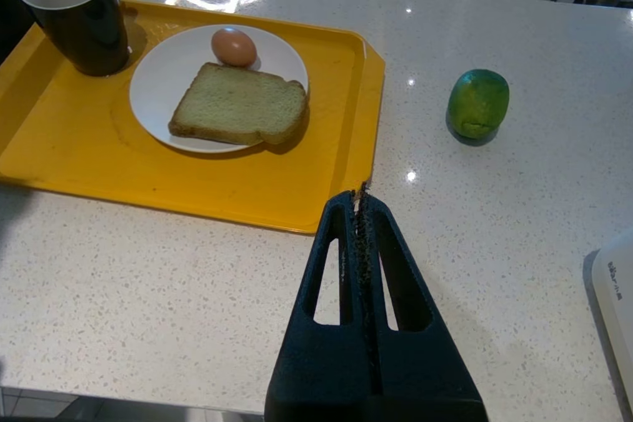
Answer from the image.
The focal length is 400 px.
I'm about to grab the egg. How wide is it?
~5.6 centimeters
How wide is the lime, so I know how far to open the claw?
~5.9 centimeters
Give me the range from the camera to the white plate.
~47.8 centimeters
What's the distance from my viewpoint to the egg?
~46.2 centimeters
